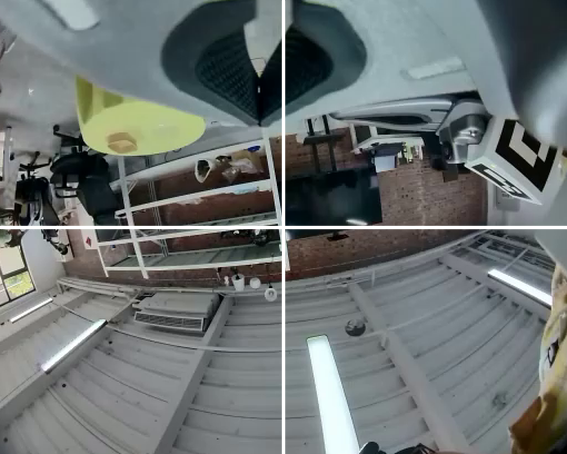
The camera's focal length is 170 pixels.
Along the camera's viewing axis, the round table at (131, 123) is 1.5 ft out.
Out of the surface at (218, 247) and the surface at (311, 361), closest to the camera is the surface at (311, 361).
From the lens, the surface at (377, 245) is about 8.7 ft away.
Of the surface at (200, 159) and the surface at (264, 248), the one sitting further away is the surface at (264, 248).
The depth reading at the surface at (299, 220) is 6.6 ft.
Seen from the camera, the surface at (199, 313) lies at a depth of 7.0 ft.
